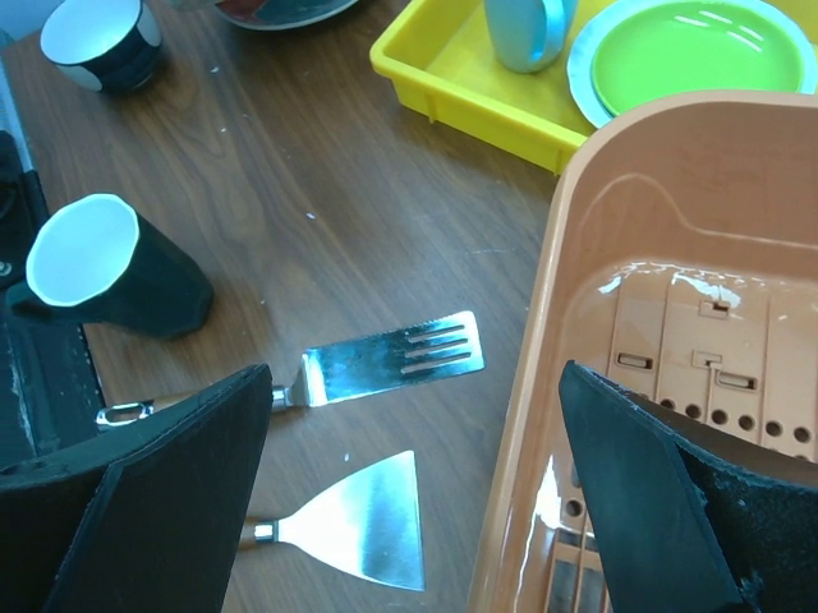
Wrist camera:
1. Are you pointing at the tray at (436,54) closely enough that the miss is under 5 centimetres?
No.
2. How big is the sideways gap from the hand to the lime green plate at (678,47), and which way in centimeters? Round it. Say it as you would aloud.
Right twenty-one centimetres.
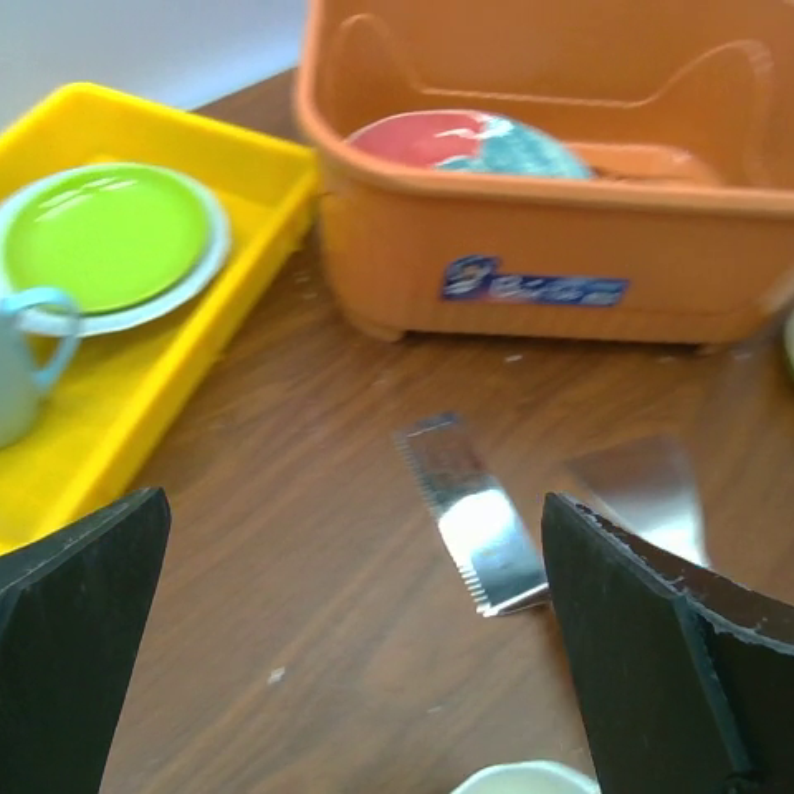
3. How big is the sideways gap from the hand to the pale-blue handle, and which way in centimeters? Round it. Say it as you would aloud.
Left nineteen centimetres.
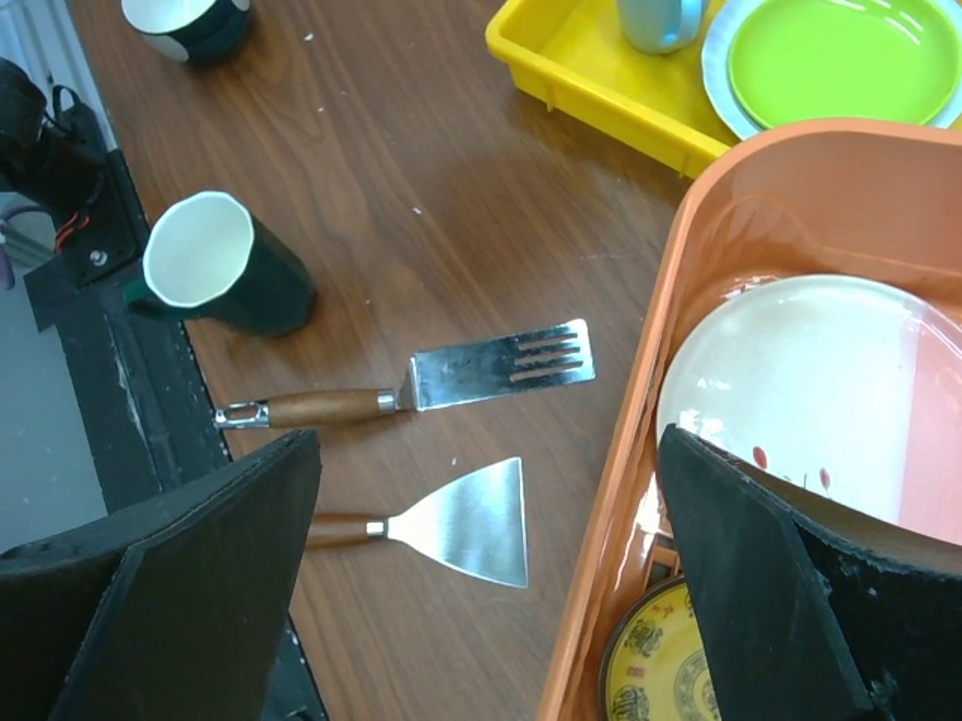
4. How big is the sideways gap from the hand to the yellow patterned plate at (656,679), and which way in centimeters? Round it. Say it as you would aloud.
Right ten centimetres.
